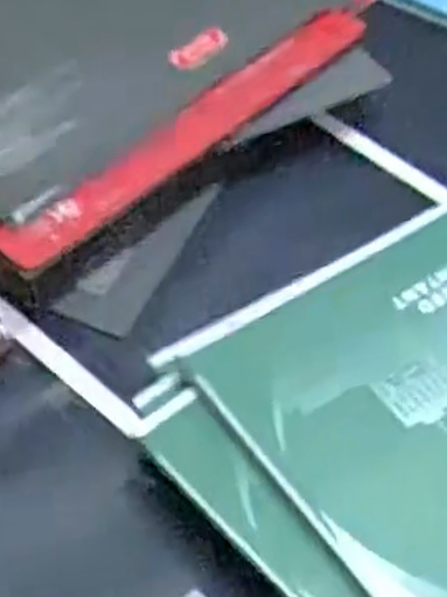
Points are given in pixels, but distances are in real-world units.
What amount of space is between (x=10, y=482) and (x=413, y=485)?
22.4 centimetres

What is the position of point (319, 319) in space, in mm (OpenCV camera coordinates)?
(53, 12, 542)

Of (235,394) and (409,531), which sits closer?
(409,531)

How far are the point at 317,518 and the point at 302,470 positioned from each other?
27 mm

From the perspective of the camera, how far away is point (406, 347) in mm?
530

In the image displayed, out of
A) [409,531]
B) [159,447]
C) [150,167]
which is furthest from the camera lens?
[150,167]

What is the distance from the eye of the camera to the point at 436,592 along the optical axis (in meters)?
0.444

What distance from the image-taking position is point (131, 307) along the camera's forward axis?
24.18 inches

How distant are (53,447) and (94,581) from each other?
84 mm

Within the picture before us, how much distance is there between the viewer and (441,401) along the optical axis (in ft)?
1.665

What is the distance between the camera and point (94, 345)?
594 mm

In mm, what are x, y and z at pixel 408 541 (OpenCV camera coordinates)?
(89, 117, 459)

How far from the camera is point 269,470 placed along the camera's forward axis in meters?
0.487

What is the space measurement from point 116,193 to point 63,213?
1.55 inches

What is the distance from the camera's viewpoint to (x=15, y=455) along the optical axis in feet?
1.807

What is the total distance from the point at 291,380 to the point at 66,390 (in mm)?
140

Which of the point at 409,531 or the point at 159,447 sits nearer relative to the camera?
the point at 409,531

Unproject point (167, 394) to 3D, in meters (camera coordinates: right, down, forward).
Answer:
(-0.031, 0.054, 0.540)

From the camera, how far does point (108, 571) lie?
50.9 cm

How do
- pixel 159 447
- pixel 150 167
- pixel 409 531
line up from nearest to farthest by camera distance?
1. pixel 409 531
2. pixel 159 447
3. pixel 150 167

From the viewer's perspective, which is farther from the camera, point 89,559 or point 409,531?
point 89,559

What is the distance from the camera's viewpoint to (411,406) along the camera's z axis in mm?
506

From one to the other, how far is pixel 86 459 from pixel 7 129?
23.2cm
